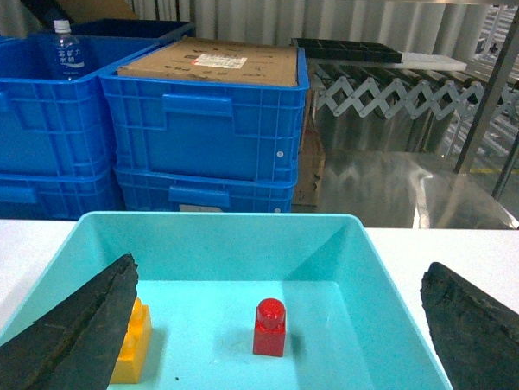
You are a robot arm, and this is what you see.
In the direction the gripper is pointing, how far off is the red block? Answer in metres. Answer in a sentence.
=> The along-axis distance from the fingertips to the red block works out to 0.149 m.
wrist cam: the red block above or below the jaws' center line, how far
Answer in metres. Answer in a sentence.
=> In the tool frame, the up-or-down offset from the tool line to the red block is 0.215 m down.
The yellow-orange brick, relative to the gripper: left side or right side? Answer in a sentence.
=> To bring the tool in line with the yellow-orange brick, nudge it left.
side-to-side offset of the blue box from fingertips
Answer in metres. Answer in a sentence.
=> Taken left-right from the claw, the blue box is located 0.048 m to the left.
camera view, up or down, to get the fingers pointed at the yellow-orange brick
Answer in a sentence.
=> To face the yellow-orange brick head-on, the arm should shift in its camera frame down.
Along the tool's pointing axis, how far past the tip is the blue box? Answer in metres. Answer in a sentence.
=> The forward distance from the fingertips along the tool axis to the blue box is 0.251 m.
